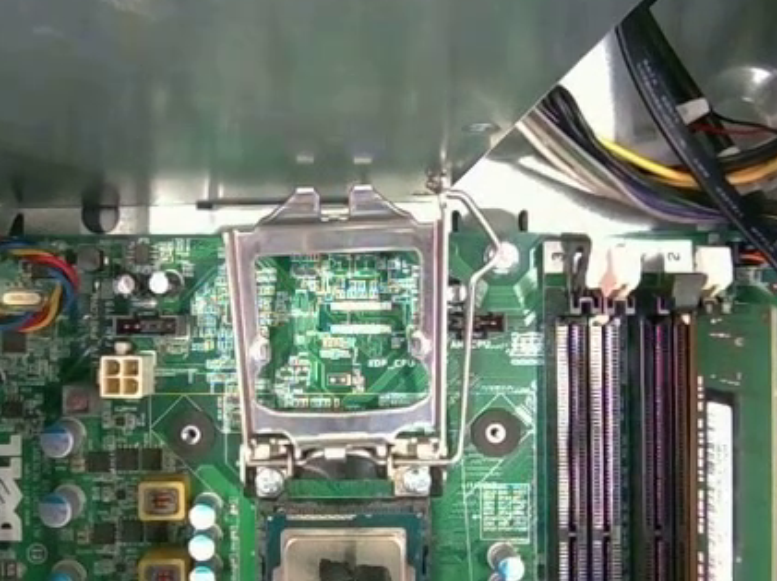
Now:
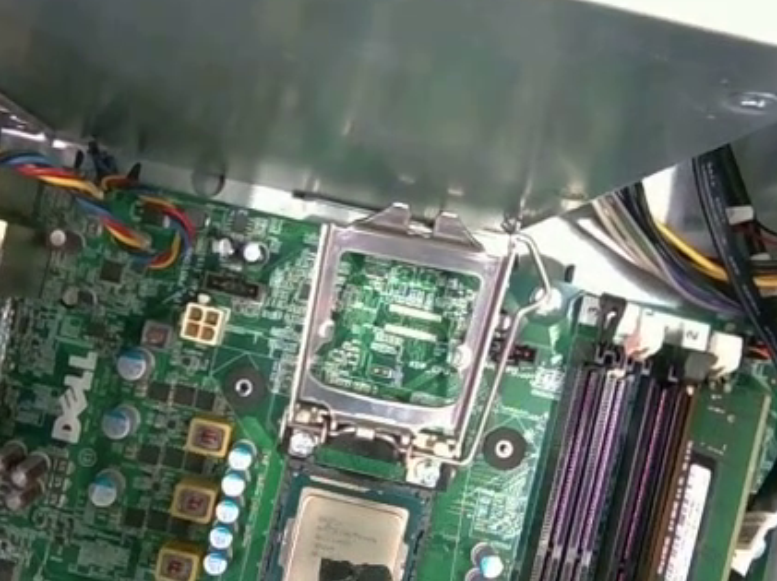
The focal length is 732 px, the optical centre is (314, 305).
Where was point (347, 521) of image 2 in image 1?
[340, 555]
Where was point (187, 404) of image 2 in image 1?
[133, 469]
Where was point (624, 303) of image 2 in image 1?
[589, 240]
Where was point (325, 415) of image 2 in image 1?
[287, 445]
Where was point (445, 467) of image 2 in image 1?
[435, 469]
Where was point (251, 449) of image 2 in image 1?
[215, 501]
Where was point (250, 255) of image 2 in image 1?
[156, 287]
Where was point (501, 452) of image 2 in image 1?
[493, 438]
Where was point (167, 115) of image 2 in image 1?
out of view
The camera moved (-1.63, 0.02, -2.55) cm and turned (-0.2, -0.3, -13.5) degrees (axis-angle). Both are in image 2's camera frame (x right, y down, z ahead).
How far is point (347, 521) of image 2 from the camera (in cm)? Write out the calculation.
Same point in image 1: (340, 555)
Lens distortion: small
With the camera's turn undone = (340, 555) rotated by (0.2, 0.3, 13.5) degrees = (285, 552)
Disparity in x = 285 - 347 = -62 px
Pixels from centre = 285 - 314 = -29 px
Depth = (focal length × move right - pixels from centre × move ahead) / disparity = (732 × (-1.63) - (-29) × (-2.55)) / (-62) = (-1193.16 - 73.95) / (-62) = -1267.11 / (-62) = 20.4 cm
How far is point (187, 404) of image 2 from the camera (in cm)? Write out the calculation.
Same point in image 1: (133, 469)
Lens distortion: small
With the camera's turn undone = (133, 469) rotated by (0.2, 0.3, 13.5) degrees = (104, 420)
Disparity in x = 104 - 187 = -83 px
Pixels from centre = 104 - 314 = -210 px
Depth = (focal length × move right - pixels from centre × move ahead) / disparity = (732 × (-1.63) - (-210) × (-2.55)) / (-83) = (-1193.16 - 535.5) / (-83) = -1728.66 / (-83) = 20.8 cm
